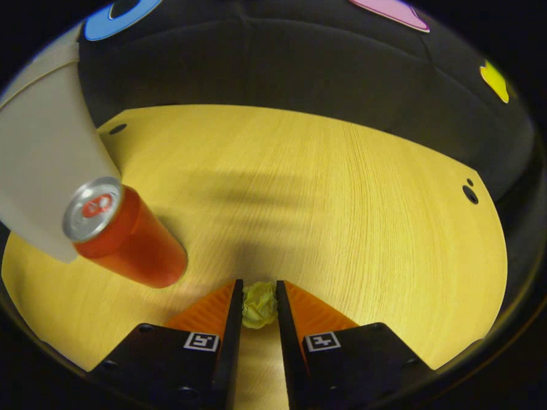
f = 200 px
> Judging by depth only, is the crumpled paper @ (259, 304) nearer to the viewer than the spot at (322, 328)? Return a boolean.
false
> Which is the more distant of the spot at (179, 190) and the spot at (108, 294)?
the spot at (179, 190)
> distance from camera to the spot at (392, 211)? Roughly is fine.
10 in
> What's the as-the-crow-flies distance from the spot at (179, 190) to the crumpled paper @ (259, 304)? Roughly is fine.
8 in
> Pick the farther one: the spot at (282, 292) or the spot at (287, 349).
the spot at (282, 292)
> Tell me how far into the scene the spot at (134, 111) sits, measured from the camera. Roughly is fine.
17 in
